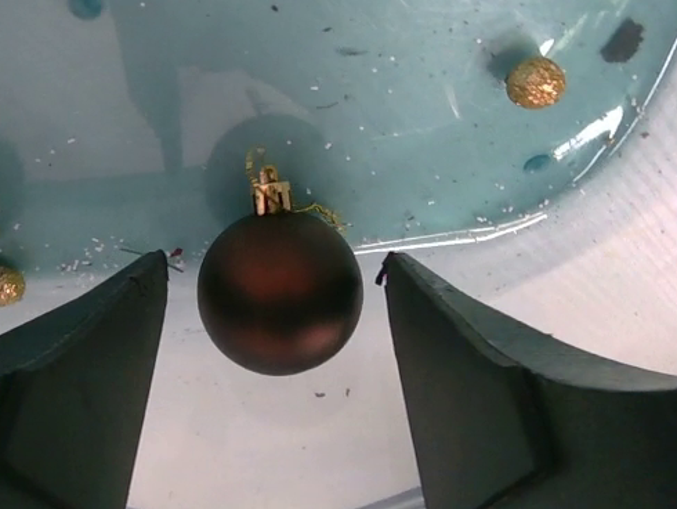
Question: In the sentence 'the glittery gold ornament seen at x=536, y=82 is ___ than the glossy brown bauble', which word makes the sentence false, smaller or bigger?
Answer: bigger

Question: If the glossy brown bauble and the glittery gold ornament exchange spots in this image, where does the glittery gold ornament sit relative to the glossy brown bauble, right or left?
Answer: left

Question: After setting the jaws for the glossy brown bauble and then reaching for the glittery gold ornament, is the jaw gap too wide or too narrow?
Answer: too wide

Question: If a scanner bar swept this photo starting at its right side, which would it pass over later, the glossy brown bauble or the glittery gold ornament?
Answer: the glossy brown bauble

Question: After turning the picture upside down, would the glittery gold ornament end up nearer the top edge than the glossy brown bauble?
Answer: no

